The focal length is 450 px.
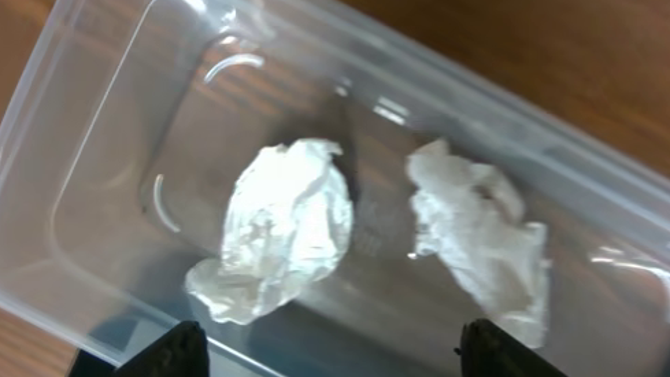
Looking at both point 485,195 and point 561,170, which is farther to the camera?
point 561,170

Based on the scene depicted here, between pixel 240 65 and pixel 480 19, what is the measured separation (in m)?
0.13

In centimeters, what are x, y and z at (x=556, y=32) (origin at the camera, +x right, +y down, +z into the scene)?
(11.6, -8.1, 23.1)

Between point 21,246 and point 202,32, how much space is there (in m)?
0.15

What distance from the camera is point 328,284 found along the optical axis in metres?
0.24

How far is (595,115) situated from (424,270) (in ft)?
0.40

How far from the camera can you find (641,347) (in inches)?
9.59

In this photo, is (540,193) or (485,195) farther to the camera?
(540,193)

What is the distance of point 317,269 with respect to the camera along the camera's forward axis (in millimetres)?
203

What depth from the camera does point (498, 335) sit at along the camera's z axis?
83 mm

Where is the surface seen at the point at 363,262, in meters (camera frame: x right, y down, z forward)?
(0.015, 0.040, 0.239)

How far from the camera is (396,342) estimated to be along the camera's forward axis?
243mm

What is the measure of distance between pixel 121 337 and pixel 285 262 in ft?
0.37

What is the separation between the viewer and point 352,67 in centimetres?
23.1

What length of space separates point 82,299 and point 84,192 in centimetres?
5.9

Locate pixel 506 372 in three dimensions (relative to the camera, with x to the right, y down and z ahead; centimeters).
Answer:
(2.8, 3.0, 7.3)

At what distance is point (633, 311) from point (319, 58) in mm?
217

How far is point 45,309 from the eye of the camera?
243mm

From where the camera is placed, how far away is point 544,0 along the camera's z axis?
0.23 metres

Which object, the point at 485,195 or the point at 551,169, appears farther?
the point at 551,169

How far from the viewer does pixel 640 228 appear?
0.24 m
